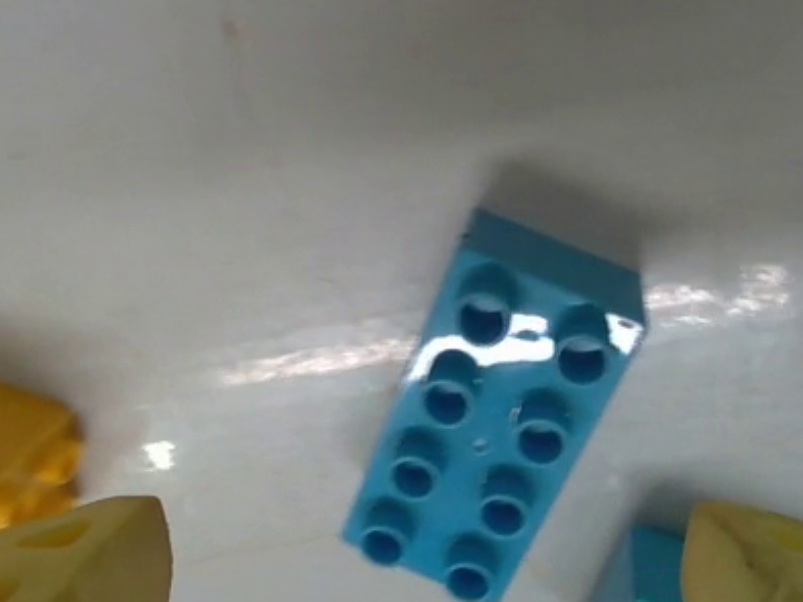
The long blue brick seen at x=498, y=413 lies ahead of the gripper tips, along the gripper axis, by 0.036 m.
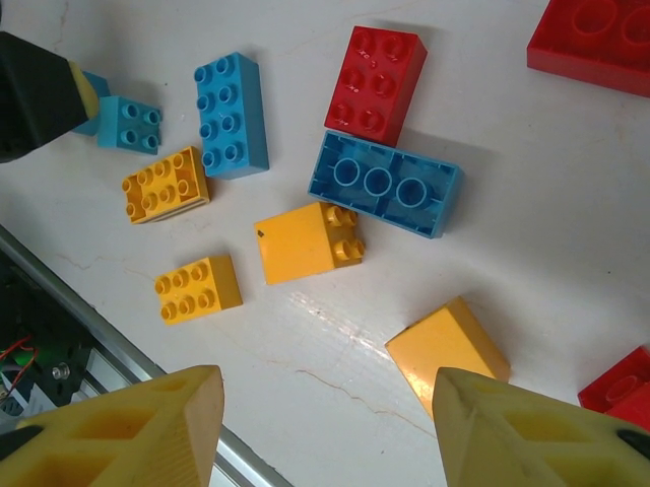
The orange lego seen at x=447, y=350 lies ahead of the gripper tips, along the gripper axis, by 0.052 m.
